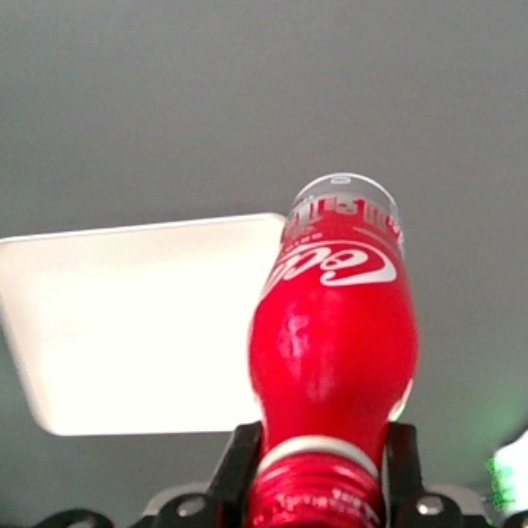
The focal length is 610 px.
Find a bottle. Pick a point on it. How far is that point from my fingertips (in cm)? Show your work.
Where the fingertips would meet: pixel (317, 458), depth ≈ 15.5 cm
Bottle: pixel (333, 327), depth ≈ 14.4 cm
Ahead = object depth − fingertip depth = 14.4 − 15.5 = -1.1 cm
Right of the fingertips ≈ 0.4 cm
Down from the fingertips ≈ -3.5 cm
Straight-line distance = √(ahead² + right² + down²) = √((-1.1)² + 0.4² + (-3.5)²) = 3.7 cm
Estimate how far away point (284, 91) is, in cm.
59.5
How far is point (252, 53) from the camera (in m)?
0.58
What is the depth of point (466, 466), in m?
0.75
